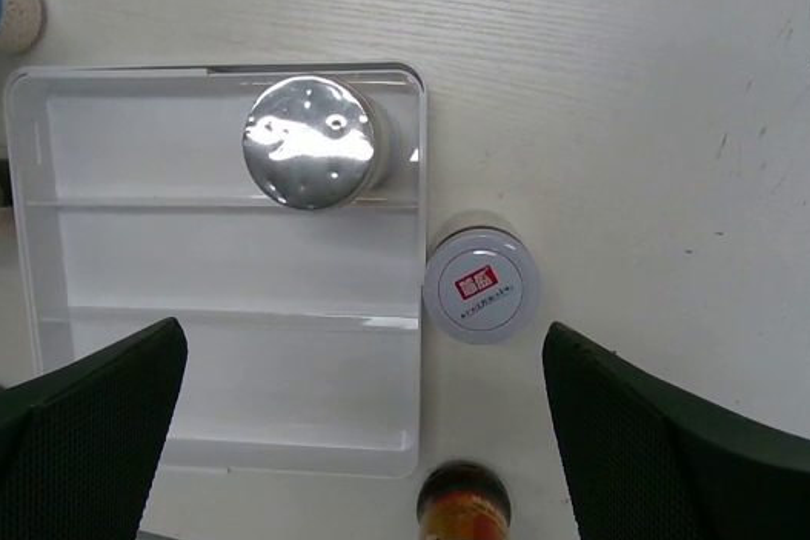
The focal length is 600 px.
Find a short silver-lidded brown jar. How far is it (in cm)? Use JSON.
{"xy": [317, 150], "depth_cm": 25.2}
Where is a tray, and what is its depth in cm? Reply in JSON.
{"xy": [146, 222], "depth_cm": 42.5}
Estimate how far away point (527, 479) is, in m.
0.434
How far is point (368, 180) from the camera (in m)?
0.257
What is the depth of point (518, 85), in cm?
38.5
